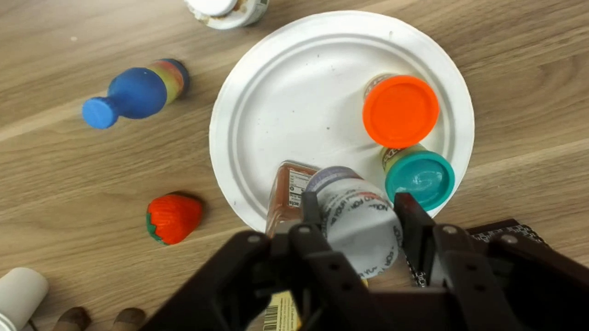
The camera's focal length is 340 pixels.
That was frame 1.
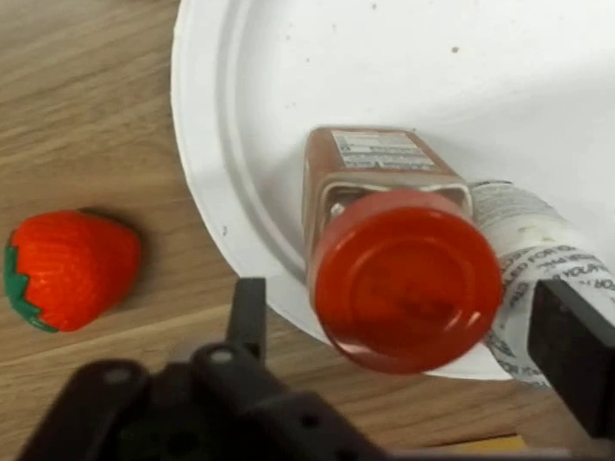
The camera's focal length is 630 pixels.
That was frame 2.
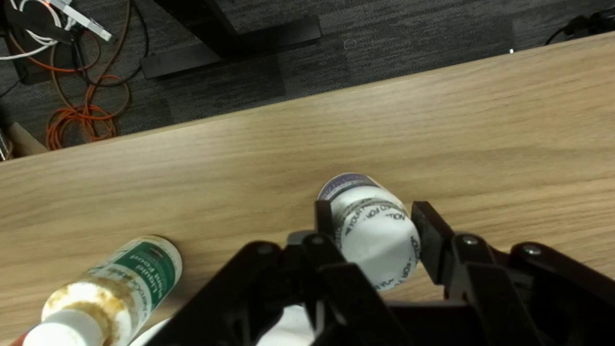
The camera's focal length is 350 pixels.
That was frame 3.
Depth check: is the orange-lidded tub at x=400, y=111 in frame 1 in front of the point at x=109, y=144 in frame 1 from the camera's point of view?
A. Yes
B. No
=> A
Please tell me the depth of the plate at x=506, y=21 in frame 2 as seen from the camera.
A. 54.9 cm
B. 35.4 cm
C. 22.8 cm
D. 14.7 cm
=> C
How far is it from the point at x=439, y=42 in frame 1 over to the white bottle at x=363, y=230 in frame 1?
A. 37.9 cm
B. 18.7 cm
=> B
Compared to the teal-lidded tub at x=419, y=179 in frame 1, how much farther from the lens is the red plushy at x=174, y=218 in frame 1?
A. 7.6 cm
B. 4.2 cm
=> B
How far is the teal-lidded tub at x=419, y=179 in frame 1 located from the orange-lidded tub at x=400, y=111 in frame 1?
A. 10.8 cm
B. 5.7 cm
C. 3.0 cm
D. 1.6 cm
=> B
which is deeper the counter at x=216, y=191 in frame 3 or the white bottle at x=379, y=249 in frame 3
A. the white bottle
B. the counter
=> B
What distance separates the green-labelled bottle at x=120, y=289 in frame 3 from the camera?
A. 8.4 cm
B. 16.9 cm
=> B
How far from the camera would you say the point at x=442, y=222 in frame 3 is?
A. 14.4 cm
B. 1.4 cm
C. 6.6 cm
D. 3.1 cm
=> A
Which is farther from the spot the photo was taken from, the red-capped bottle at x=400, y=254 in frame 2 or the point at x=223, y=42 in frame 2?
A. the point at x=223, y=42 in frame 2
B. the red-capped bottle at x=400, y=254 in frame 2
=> A
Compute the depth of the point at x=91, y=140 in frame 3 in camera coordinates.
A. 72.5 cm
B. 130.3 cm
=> B
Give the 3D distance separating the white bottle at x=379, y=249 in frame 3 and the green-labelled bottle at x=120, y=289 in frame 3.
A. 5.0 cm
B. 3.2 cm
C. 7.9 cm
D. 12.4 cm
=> D
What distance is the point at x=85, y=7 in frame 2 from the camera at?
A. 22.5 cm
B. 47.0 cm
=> A
